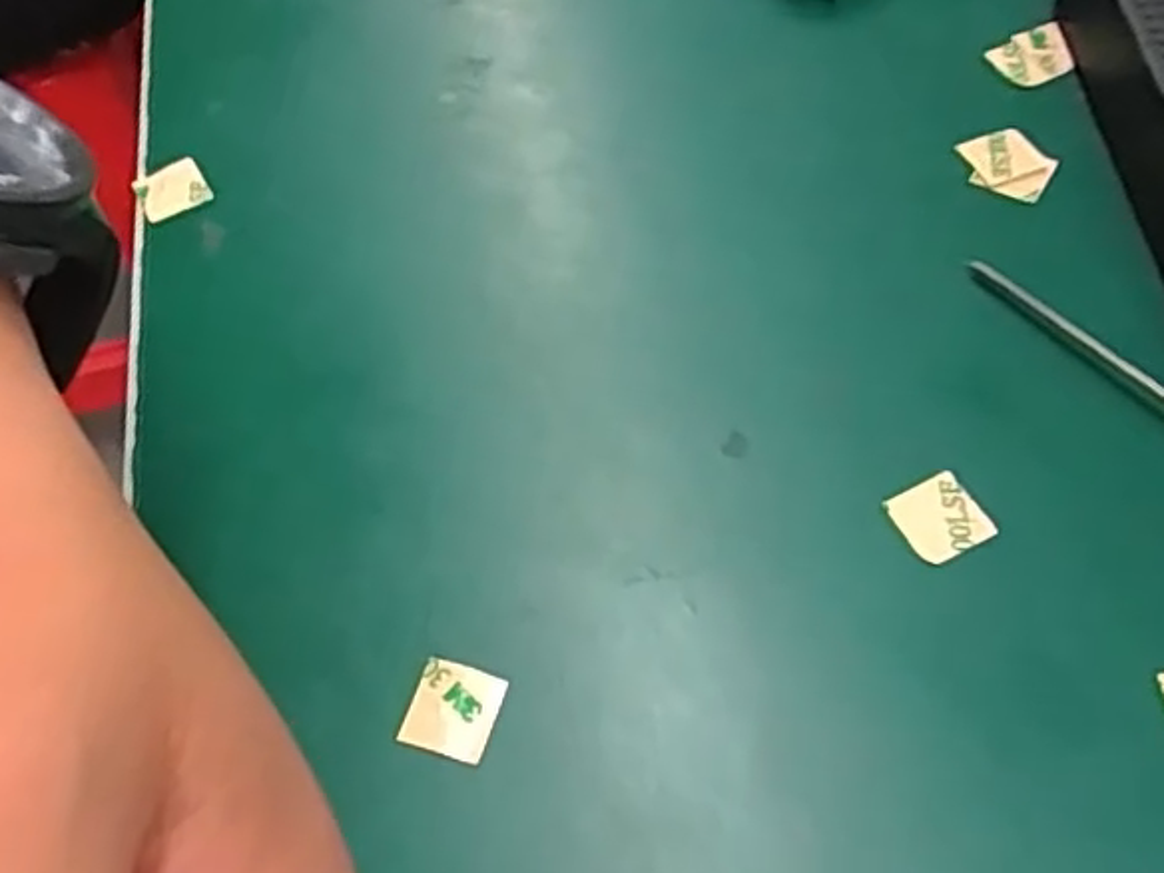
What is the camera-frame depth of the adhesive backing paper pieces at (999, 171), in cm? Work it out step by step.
Edge pixels: (955, 145), (1049, 182)
Real size across the view ≈ 2.3 cm
Size in pixels = sqrt((1049 - 955)^2 + (182 - 145)^2) = 101 px
Focal length ≈ 1130 px
Depth = focal length * real size / size in pixels = 1130 * 2.3 / 101 = 25.7 cm
